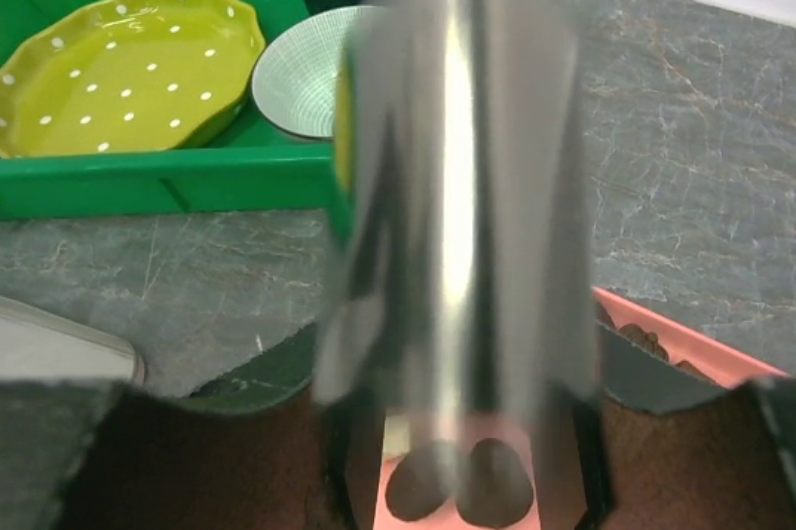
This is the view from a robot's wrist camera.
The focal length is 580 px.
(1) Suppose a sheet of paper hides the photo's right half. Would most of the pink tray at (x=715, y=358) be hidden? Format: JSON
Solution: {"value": "yes"}
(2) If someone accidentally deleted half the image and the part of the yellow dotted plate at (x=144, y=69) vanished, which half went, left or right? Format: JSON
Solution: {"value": "left"}
